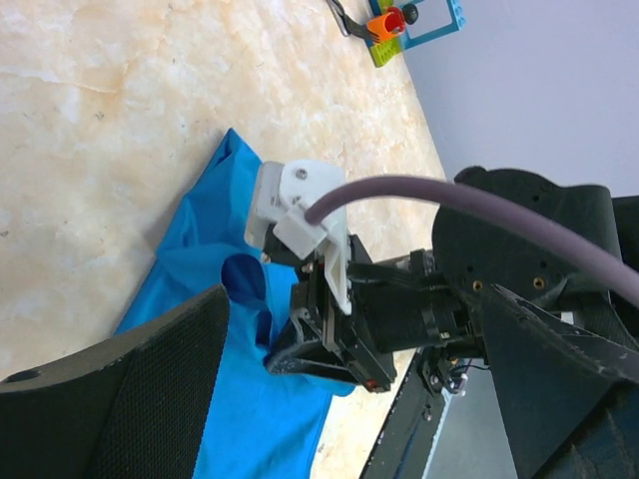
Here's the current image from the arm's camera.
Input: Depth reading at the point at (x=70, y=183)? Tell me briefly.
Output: Somewhere near 29.0cm.
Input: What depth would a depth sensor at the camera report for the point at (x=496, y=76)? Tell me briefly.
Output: The camera is 73.0cm from the point at (x=496, y=76).
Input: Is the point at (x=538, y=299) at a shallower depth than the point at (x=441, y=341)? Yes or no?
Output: Yes
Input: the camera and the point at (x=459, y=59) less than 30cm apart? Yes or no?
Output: No
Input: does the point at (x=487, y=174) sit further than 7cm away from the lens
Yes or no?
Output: Yes
